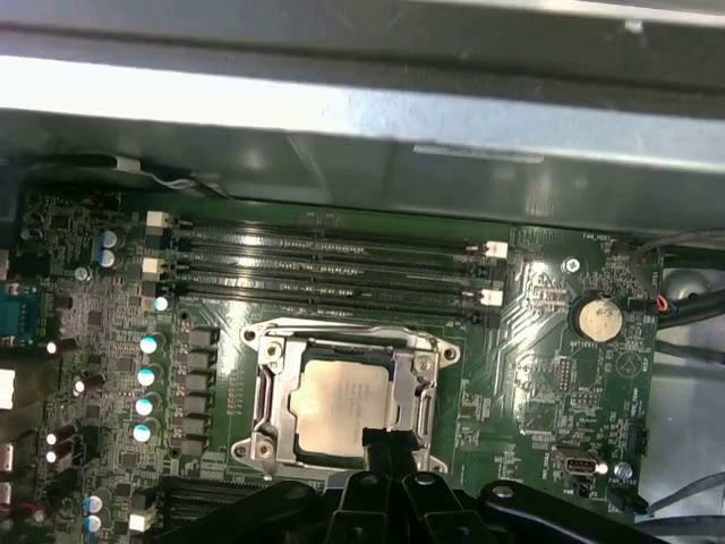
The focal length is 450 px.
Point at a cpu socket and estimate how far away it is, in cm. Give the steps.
Location: (333, 380)
Endpoints: (255, 395), (434, 409)
Apparent size = √((434 - 255)² + (409 - 395)²) = 180 px
Physical size ≈ 8.4 cm
Depth = focal length · physical size / apparent size = 450 · 8.4 / 180 = 21.0 cm
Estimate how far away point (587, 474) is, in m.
0.20
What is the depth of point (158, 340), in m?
0.21
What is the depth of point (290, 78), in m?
0.06
